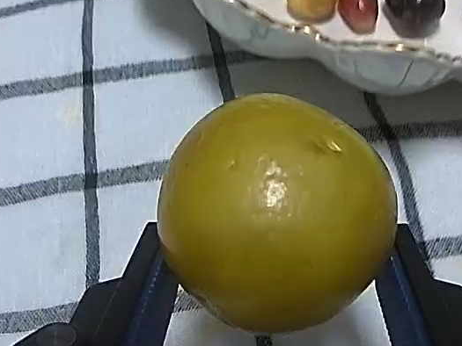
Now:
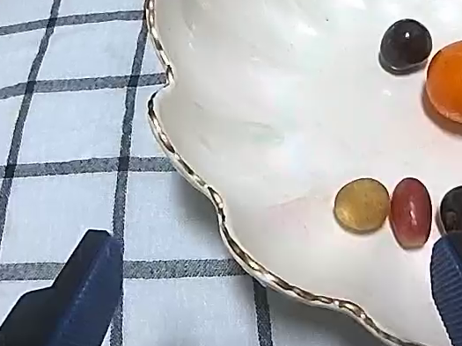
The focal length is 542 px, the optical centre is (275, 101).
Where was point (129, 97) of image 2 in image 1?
out of view
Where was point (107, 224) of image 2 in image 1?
[77, 42]
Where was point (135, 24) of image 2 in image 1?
out of view
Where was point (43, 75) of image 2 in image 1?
out of view
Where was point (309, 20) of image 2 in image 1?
out of view
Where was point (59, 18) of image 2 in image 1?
out of view
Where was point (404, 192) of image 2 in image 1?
out of view
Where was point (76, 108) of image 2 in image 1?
out of view
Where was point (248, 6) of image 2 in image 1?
out of view
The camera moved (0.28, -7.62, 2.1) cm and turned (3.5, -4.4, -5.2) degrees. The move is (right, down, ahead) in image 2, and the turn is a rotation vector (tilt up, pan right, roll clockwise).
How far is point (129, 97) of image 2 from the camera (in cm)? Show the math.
In image 1: out of view, so can't triangulate
Depth by eye ≈ 27.9 cm
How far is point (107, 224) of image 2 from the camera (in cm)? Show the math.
In image 1: (77, 42)
Lens distortion: too large to triangulate
Depth by eye ≈ 23.2 cm
